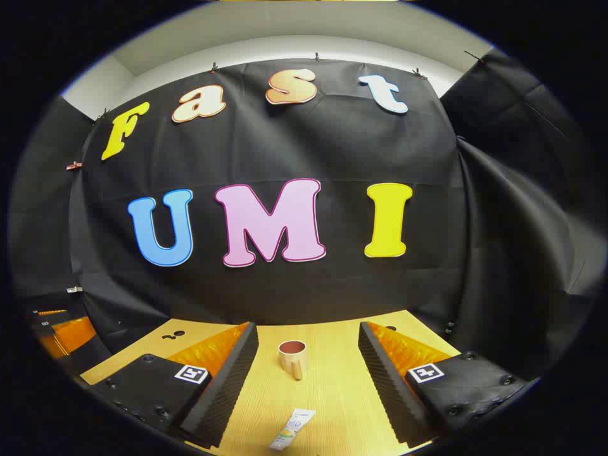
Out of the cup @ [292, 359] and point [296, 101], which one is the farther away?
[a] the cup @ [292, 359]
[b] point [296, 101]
b
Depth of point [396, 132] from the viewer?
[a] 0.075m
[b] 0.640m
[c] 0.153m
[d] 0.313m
b
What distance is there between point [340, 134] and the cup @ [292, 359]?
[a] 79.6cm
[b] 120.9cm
a
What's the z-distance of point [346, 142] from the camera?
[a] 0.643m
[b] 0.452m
a
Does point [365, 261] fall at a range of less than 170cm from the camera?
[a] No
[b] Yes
b
